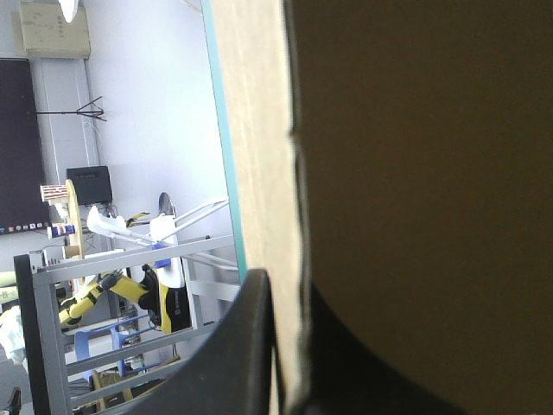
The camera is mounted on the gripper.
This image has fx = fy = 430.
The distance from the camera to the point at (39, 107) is 4.51 m.
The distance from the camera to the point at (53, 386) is 1.44 m.
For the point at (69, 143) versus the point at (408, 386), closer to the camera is the point at (408, 386).
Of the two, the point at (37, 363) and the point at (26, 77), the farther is the point at (26, 77).
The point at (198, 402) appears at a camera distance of 0.06 m.
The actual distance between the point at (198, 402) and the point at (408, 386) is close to 0.03 m.
